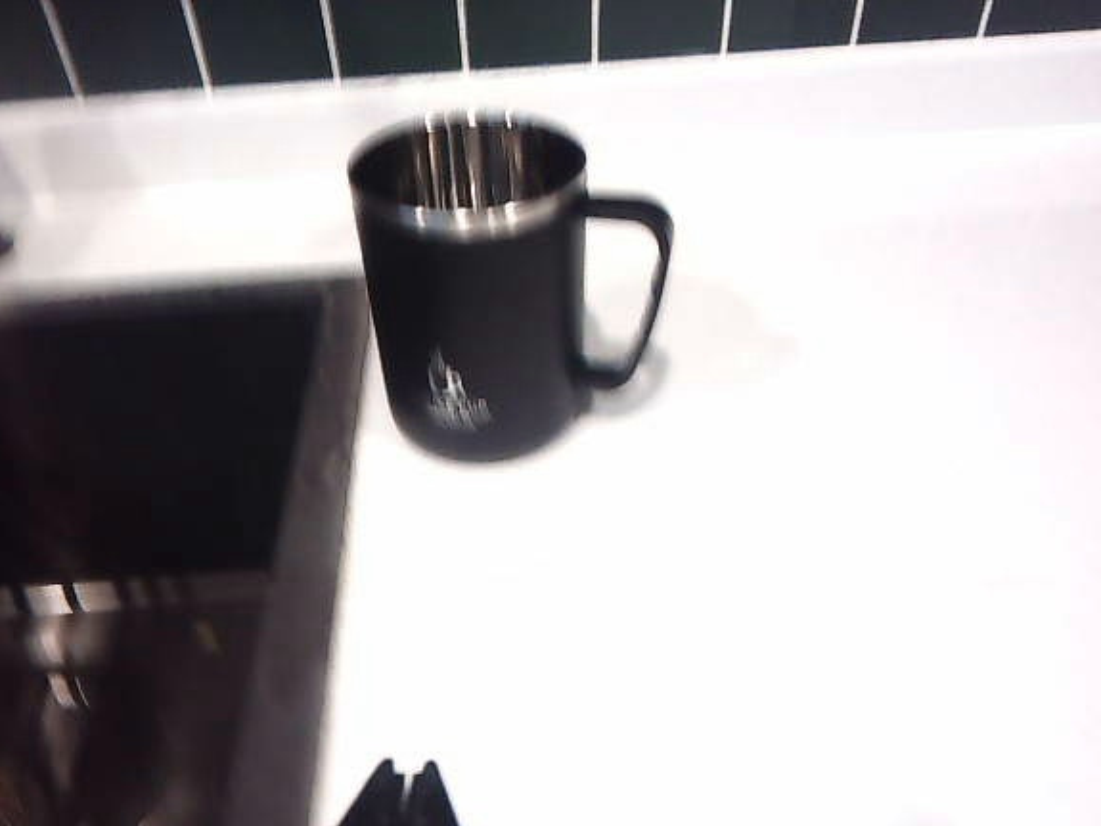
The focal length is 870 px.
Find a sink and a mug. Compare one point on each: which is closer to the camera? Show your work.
Sink: pixel (108, 441), depth ≈ 49.8 cm
Mug: pixel (485, 288), depth ≈ 29.2 cm
Comparison: 29.2 < 49.8
Closer: mug
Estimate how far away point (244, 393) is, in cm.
48.2
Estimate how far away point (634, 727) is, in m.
0.261
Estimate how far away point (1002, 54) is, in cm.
51.9
